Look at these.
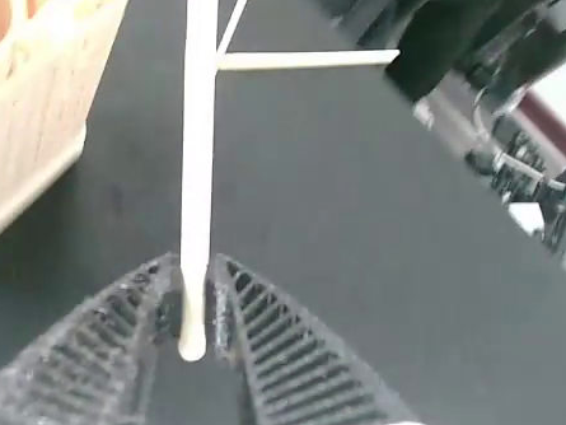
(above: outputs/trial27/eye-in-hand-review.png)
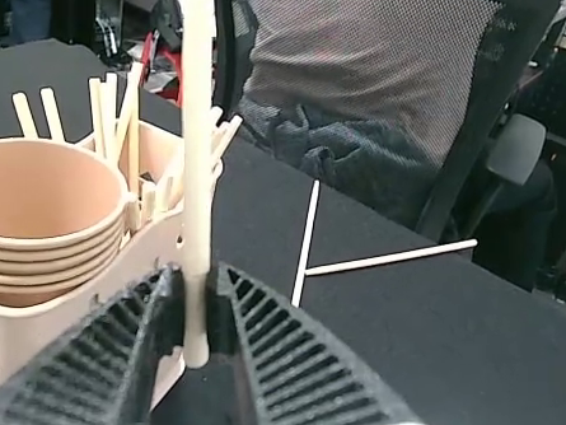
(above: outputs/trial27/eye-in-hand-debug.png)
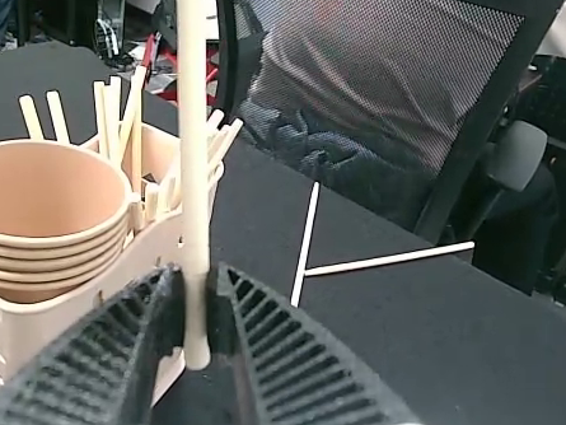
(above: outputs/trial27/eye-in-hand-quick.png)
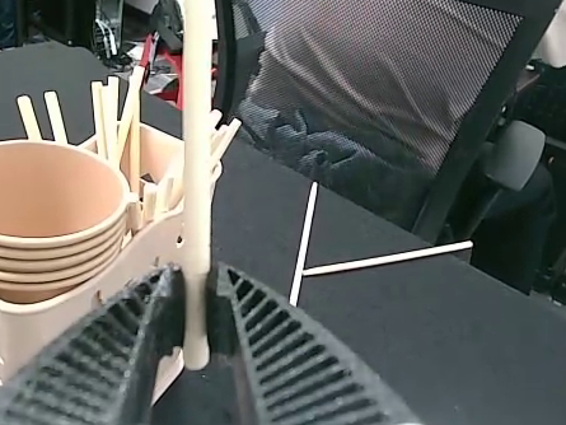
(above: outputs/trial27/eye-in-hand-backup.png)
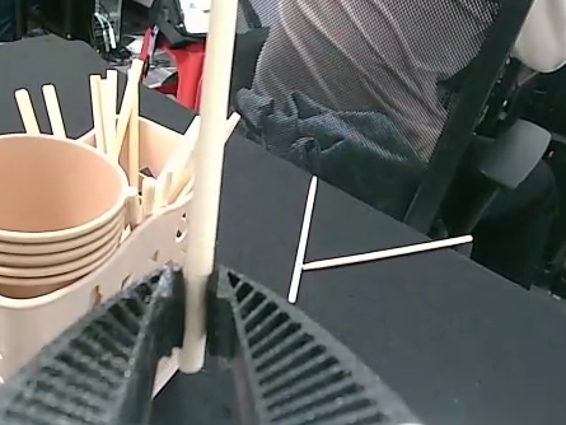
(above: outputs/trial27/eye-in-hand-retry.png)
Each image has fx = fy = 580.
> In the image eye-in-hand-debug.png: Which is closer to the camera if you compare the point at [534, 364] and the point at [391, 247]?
the point at [534, 364]
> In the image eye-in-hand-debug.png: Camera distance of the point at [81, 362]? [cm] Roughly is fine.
10 centimetres
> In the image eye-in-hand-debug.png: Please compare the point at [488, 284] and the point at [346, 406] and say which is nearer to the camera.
the point at [346, 406]
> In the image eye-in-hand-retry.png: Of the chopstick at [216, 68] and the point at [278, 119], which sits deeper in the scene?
the point at [278, 119]
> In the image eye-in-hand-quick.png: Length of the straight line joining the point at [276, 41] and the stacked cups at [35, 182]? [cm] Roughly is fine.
68 centimetres
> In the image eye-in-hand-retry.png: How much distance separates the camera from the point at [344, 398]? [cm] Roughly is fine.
9 centimetres
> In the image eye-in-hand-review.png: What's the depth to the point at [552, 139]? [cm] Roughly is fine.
182 centimetres
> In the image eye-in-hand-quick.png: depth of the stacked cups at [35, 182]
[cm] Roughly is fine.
25 centimetres
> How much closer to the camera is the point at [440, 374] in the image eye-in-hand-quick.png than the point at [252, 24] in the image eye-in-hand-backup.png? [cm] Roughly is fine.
45 centimetres
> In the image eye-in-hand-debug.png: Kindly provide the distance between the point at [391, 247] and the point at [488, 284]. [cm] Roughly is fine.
9 centimetres
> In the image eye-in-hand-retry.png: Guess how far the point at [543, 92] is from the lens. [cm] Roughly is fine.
166 centimetres
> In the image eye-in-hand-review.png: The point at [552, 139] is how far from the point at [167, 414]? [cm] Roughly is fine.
175 centimetres
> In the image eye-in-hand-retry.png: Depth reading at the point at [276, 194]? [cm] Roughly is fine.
58 centimetres
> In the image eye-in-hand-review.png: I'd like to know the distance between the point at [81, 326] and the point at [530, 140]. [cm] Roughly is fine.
188 centimetres
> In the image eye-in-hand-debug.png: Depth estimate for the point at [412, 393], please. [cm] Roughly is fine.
42 centimetres
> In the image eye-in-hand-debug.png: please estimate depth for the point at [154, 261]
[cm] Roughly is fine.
27 centimetres
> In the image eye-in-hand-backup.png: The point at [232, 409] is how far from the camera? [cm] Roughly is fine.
38 centimetres
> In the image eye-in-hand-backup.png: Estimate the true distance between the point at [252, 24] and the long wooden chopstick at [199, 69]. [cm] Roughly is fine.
82 centimetres
